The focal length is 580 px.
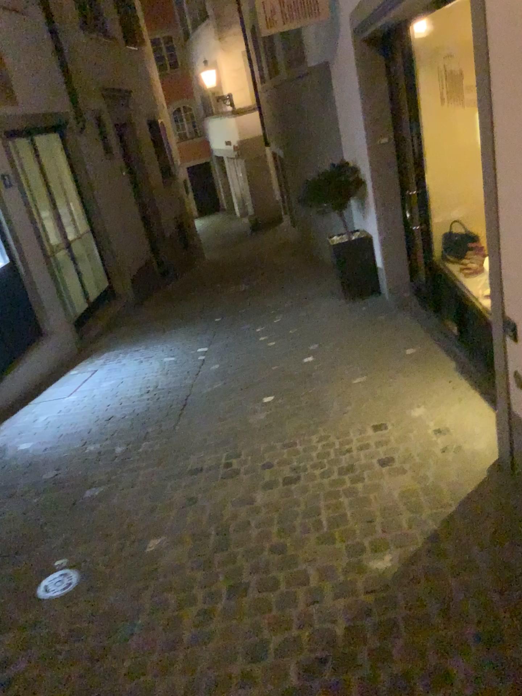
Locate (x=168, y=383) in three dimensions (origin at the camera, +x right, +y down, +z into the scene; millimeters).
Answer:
(-787, 371, 4996)

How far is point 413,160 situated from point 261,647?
385cm

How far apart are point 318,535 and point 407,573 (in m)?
0.46

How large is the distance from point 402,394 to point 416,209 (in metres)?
1.84

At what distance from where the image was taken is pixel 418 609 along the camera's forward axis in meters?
1.95

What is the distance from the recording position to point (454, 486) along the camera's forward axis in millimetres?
2580

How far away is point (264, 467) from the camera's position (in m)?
3.18

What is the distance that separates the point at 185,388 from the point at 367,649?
3165 millimetres

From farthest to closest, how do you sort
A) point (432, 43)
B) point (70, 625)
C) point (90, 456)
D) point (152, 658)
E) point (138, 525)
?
point (432, 43), point (90, 456), point (138, 525), point (70, 625), point (152, 658)

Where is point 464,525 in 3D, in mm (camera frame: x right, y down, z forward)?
(817, 733, 2301)

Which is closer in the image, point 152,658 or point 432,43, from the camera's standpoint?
point 152,658

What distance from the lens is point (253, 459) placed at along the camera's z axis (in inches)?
130

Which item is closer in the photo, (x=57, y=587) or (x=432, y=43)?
(x=57, y=587)

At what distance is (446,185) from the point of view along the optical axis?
4.54 m

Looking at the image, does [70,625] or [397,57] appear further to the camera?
[397,57]

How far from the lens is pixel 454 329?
405 centimetres

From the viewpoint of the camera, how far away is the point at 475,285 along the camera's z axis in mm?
3830

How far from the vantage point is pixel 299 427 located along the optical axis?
11.8 feet

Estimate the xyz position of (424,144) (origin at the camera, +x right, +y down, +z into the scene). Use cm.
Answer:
(130, -155, 456)

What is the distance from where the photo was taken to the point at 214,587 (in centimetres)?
230

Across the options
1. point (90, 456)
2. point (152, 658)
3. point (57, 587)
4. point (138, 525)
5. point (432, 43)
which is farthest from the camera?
point (432, 43)

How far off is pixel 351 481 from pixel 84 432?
2.24m

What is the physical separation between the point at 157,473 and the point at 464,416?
1.79m
